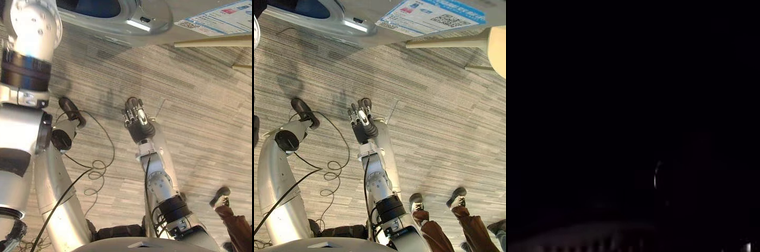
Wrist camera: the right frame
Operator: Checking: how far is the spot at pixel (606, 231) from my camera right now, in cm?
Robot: I'd estimate 7.4cm.
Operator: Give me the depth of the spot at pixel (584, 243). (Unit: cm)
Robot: 7.3cm.
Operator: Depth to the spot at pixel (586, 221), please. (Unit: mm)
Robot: I'd estimate 74mm.
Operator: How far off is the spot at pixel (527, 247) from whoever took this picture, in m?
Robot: Somewhere near 0.071m.
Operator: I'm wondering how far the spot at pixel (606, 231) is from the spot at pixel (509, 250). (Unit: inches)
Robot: 0.7in or so.
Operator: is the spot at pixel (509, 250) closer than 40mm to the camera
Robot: Nope
